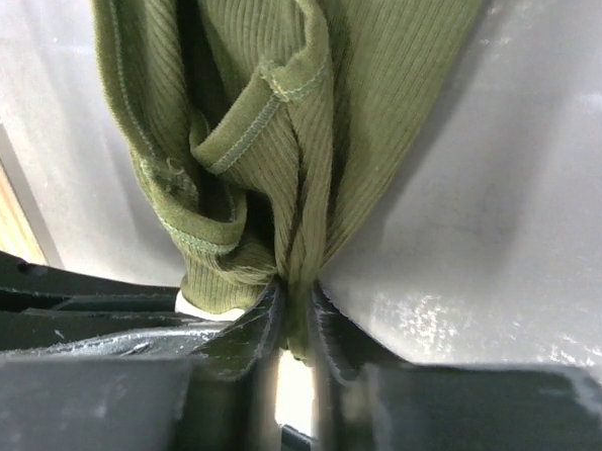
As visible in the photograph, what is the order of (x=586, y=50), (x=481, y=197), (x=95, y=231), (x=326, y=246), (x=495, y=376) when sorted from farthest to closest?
(x=95, y=231), (x=326, y=246), (x=481, y=197), (x=586, y=50), (x=495, y=376)

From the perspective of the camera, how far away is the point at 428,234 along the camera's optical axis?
4.63 inches

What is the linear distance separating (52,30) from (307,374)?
0.185 m

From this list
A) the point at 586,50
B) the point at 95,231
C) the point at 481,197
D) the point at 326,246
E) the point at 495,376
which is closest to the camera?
the point at 495,376

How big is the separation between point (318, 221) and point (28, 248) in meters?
0.252

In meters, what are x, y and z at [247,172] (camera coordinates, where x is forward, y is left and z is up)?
(0.112, 0.015, 0.015)

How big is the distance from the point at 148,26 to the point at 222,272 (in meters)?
0.074

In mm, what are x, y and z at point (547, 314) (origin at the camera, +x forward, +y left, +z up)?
(109, -70, -25)

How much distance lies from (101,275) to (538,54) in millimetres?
254

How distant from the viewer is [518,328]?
11.6 cm

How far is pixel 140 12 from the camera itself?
102 mm

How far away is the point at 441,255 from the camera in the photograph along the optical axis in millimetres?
119

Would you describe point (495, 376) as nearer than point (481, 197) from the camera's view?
Yes

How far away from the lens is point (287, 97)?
98mm

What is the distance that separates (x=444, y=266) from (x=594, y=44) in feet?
0.216

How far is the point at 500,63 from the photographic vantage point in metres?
0.088

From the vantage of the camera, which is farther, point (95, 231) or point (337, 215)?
point (95, 231)

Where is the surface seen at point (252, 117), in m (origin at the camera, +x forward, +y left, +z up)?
(0.102, 0.012, 0.028)

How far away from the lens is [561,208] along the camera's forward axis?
0.095 m

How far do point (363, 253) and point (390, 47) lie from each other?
0.066 metres

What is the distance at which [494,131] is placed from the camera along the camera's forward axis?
9.5 centimetres

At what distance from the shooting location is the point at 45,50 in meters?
0.173
